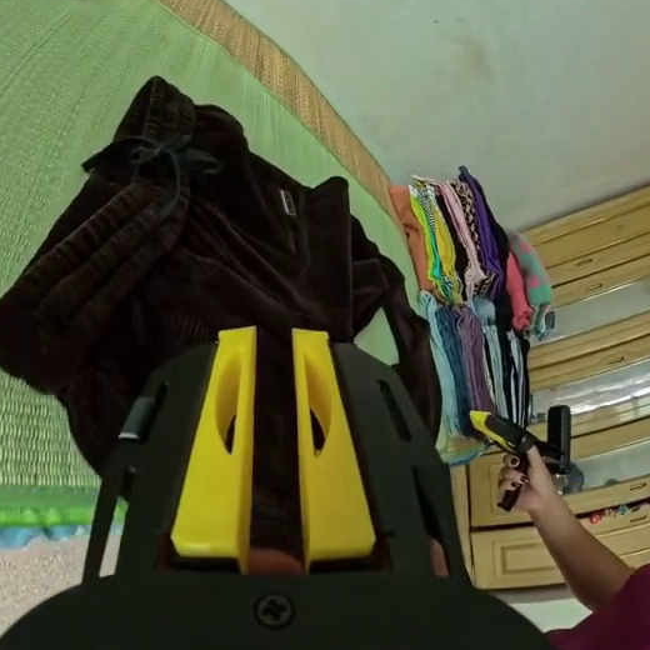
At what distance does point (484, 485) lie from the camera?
2006 millimetres

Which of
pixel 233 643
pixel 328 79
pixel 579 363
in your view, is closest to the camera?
pixel 233 643

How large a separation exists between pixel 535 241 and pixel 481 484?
1615 millimetres

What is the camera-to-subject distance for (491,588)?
1787 millimetres

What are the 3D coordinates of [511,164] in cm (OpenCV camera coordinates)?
(99.7, -83.8, 163.0)

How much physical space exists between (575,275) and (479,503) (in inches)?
61.28

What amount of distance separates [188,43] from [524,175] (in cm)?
182.1

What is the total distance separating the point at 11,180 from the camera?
24.3 centimetres

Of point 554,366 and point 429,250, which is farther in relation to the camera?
point 554,366

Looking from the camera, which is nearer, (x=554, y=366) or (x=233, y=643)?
(x=233, y=643)

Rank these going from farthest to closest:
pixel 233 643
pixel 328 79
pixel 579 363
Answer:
pixel 579 363 → pixel 328 79 → pixel 233 643

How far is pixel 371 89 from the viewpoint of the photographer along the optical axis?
117.2 centimetres

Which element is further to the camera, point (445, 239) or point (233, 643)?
point (445, 239)

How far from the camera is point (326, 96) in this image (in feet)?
3.87

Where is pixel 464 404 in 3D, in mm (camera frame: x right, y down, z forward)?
(487, 265, 1160)

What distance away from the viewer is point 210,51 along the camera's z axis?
2.041ft

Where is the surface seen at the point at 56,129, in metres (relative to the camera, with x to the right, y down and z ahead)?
(-0.299, -0.235, 0.294)

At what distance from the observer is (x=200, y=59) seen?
58.3 centimetres

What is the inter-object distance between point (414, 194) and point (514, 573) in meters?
2.27

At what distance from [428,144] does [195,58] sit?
1.18 meters

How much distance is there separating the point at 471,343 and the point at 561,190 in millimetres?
1443

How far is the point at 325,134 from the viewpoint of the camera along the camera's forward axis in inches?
40.74

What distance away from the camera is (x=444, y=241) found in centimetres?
138.2
